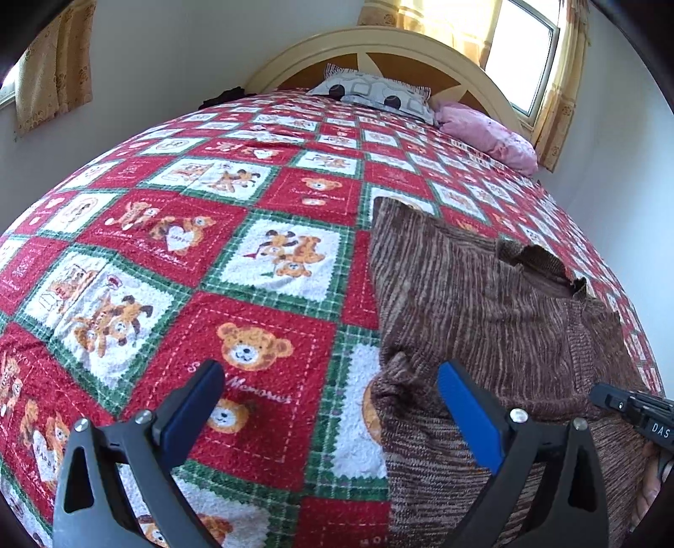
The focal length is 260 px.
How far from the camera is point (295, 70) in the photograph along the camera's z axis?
1.111 m

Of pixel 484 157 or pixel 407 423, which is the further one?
pixel 484 157

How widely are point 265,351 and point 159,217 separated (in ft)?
0.532

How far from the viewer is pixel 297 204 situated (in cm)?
23.0

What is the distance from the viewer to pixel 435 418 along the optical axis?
112 mm

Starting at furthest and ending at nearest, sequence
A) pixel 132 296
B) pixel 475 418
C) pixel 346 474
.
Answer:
pixel 132 296
pixel 346 474
pixel 475 418

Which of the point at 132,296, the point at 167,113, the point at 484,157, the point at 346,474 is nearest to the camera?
the point at 346,474

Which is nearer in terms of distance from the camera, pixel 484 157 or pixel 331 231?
pixel 331 231

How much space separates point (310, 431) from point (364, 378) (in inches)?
1.58

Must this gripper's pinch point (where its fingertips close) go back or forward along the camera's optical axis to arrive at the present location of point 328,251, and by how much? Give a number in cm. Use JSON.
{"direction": "forward", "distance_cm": 6.1}

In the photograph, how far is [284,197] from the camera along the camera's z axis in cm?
23.6

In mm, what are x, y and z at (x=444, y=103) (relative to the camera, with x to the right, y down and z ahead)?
(645, -1024, 1064)

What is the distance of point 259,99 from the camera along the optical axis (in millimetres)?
741

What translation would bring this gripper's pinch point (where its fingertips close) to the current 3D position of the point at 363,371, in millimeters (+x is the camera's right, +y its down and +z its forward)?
(18, 10, 0)

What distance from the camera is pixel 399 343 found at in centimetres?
13.5

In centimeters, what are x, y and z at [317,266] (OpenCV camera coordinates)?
(-0.8, -1.4, 17.9)

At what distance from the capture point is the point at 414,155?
0.478 meters

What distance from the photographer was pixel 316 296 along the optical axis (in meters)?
0.161

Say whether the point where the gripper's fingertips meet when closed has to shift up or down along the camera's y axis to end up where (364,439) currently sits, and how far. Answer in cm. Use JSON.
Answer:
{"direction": "down", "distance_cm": 3.7}

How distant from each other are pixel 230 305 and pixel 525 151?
1.426 meters

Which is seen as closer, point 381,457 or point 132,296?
point 381,457

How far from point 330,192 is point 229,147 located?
0.193 metres

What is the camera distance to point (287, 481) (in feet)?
0.280

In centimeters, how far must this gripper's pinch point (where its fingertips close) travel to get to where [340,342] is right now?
1.3

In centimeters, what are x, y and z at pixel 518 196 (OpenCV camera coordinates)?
(48.4, -23.0, 49.7)

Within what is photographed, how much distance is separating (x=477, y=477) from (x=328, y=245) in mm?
187

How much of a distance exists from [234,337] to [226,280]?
1.73 inches
